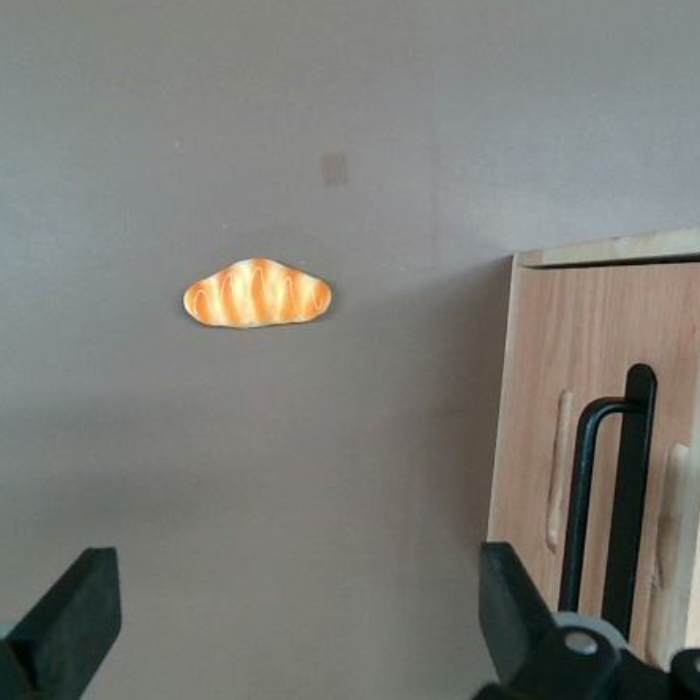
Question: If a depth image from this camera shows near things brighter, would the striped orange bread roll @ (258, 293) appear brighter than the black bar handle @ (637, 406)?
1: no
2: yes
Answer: 1

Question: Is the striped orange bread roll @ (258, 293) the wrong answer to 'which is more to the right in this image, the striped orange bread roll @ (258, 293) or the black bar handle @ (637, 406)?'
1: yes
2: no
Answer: 1

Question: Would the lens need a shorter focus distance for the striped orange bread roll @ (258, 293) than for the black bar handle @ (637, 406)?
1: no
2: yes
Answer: 1

